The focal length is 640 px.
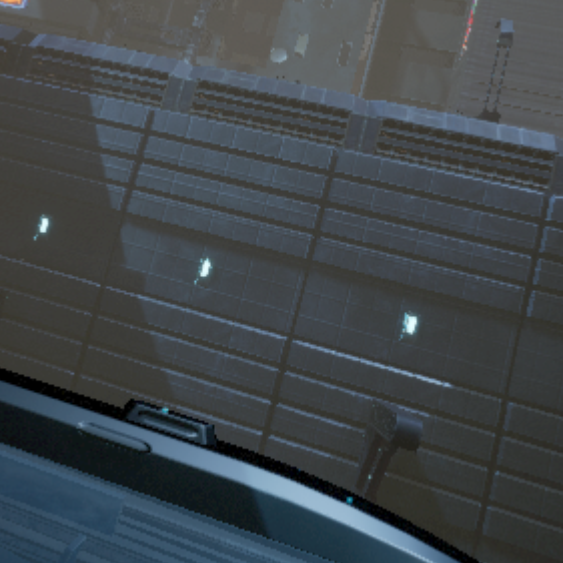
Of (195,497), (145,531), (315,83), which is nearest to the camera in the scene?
(195,497)

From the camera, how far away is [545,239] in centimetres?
2006

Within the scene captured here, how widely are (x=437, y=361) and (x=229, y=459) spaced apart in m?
17.2

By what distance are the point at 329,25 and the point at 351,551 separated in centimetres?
3371

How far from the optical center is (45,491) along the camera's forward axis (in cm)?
450

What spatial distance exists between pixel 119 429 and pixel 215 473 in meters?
0.53

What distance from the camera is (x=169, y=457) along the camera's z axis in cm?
326

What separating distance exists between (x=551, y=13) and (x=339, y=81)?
32.7 ft

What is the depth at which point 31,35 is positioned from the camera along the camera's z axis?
2132 cm

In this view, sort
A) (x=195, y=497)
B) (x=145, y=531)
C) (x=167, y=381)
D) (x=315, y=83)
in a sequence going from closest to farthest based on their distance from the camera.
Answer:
(x=195, y=497), (x=145, y=531), (x=167, y=381), (x=315, y=83)

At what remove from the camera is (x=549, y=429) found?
64.5 feet

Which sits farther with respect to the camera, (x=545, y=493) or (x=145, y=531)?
(x=545, y=493)

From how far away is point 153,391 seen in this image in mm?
19398

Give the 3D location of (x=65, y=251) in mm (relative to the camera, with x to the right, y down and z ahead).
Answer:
(-7057, -989, 19833)

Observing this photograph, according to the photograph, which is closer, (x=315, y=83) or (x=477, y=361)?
(x=477, y=361)

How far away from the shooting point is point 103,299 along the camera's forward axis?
19.5m

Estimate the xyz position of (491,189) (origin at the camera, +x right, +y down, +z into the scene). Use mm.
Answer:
(5868, -2828, 20130)

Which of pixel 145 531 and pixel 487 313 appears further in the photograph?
pixel 487 313

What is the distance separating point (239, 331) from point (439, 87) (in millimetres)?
21433

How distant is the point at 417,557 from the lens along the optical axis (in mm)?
3267

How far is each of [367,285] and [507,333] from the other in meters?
3.97

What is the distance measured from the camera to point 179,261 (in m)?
19.9

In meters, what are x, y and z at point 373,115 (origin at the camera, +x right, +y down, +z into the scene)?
(2.75, -5.39, 20.97)
